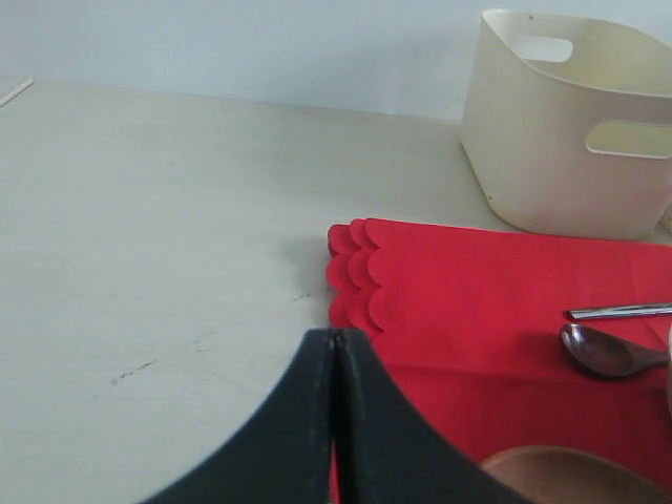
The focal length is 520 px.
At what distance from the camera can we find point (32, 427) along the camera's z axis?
0.28 m

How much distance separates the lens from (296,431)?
0.07 metres

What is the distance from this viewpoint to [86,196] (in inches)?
18.31

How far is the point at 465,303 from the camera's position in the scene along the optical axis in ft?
1.23

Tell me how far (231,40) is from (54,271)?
366mm

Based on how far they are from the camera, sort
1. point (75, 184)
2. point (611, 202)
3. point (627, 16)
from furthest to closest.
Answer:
point (627, 16), point (75, 184), point (611, 202)

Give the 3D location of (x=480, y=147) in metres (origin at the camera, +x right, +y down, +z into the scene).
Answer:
(0.154, -0.085, 0.543)

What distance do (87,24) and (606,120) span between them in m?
0.57

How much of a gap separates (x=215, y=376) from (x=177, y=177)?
245 mm

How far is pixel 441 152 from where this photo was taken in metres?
0.60

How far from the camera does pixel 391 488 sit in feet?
0.20

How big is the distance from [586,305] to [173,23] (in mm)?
536

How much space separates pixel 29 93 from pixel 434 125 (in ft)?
1.63

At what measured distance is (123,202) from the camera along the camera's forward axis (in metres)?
0.46

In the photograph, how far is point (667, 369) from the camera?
35.1cm

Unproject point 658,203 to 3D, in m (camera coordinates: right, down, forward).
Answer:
(0.277, -0.022, 0.446)

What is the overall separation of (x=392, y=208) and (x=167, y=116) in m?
0.30

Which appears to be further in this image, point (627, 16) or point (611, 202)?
point (627, 16)

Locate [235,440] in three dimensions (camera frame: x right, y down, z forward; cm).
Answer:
(-1.4, 2.9, 7.2)

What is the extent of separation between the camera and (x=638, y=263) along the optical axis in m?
0.43

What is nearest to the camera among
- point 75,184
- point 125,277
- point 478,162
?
point 125,277

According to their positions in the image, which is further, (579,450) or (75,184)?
(75,184)

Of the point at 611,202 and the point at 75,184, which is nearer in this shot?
the point at 611,202
